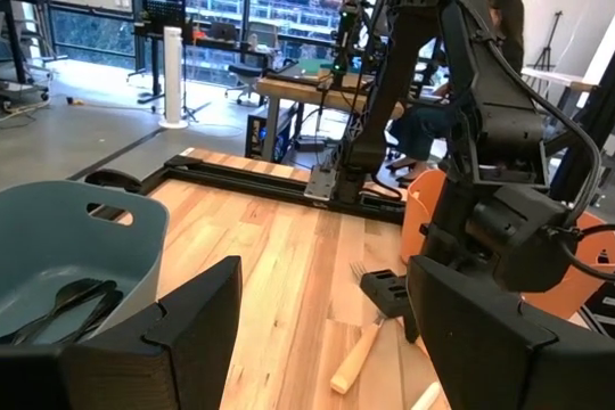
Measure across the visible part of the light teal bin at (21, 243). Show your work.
Physical size: about 14.4 cm
Edges: (36, 182), (48, 310)
Size in pixels = sqrt((48 - 36)^2 + (310 - 182)^2) = 129 px
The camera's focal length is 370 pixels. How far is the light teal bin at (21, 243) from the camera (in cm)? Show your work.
Depth = focal length * physical size / size in pixels = 370 * 14.4 / 129 = 41.3 cm
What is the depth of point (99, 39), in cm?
456.8
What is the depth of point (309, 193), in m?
0.727
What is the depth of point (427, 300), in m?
0.093
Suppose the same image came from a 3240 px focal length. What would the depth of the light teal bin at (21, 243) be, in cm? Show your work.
Depth = focal length * physical size / size in pixels = 3240 * 14.4 / 129 = 361.7 cm
